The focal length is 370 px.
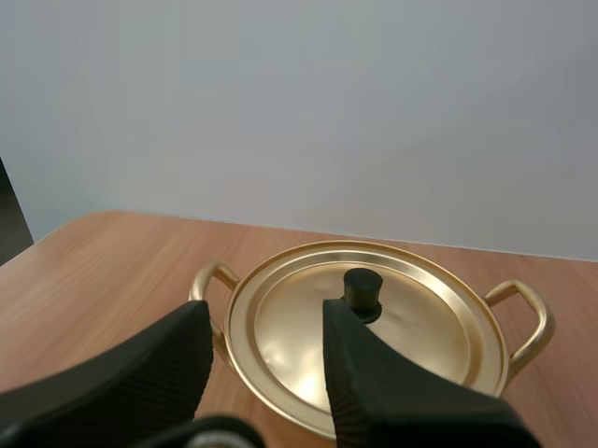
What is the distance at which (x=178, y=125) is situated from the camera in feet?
1.33

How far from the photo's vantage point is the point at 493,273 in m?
0.39

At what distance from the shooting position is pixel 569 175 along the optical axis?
375 millimetres

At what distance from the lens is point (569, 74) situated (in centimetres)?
33.0

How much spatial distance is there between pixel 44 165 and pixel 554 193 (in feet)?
1.99

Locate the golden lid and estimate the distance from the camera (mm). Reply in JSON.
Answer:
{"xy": [411, 326], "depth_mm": 220}

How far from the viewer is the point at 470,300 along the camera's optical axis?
0.785ft

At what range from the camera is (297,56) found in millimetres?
352

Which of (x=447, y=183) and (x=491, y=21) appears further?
(x=447, y=183)

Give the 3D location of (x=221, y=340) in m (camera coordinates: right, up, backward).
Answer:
(-0.047, -0.066, -0.204)

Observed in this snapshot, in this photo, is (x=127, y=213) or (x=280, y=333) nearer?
(x=280, y=333)

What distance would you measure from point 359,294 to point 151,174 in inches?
13.34

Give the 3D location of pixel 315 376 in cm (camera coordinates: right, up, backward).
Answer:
(0.5, -8.1, -19.1)

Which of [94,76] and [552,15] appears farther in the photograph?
[94,76]

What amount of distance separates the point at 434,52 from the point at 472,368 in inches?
10.92

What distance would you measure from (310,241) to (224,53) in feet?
0.73

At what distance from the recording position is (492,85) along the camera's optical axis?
343 mm

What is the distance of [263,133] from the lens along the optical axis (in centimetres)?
39.7
